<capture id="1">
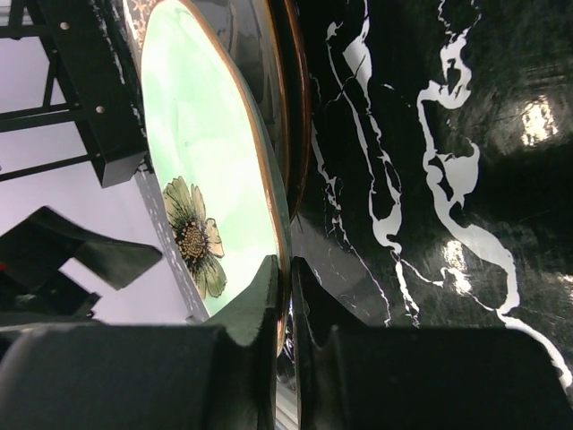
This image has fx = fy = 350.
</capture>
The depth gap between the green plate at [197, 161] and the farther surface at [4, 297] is 50mm.
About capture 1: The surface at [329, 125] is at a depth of 174mm.
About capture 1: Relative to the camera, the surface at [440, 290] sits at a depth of 152mm.
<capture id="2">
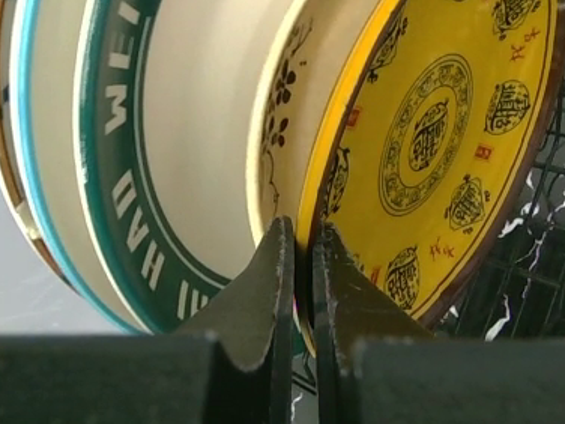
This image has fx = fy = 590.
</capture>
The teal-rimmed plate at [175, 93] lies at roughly 166mm from the camera.
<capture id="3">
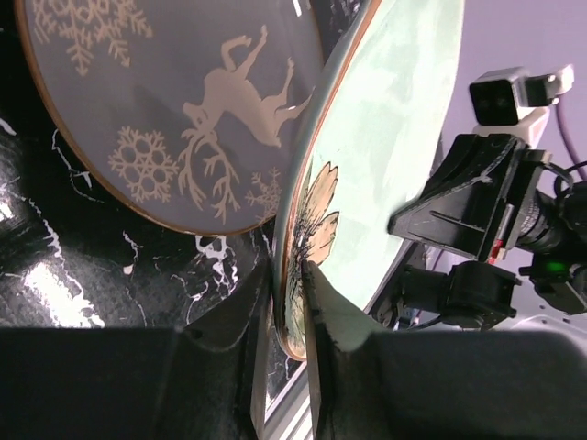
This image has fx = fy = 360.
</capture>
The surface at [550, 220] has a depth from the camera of 309mm.
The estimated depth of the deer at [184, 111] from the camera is 213mm.
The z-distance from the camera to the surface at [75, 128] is 156mm.
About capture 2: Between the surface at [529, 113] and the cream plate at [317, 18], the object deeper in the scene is the surface at [529, 113].
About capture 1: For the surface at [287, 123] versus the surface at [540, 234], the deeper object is the surface at [287, 123].
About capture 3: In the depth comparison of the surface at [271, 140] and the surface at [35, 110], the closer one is the surface at [35, 110].
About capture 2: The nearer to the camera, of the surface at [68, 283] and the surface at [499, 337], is the surface at [68, 283].
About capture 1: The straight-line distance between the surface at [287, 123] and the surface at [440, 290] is 97mm.
